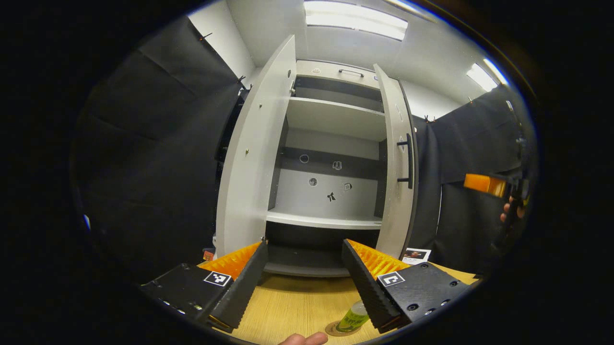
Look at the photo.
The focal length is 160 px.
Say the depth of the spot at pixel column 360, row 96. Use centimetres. 58.8 centimetres
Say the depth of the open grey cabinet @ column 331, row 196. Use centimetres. 71.2 centimetres
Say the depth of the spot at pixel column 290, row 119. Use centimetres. 61.4 centimetres
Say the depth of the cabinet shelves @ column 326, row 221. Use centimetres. 46.3 centimetres
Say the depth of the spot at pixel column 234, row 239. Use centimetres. 18.2 centimetres
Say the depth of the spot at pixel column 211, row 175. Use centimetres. 93.0 centimetres
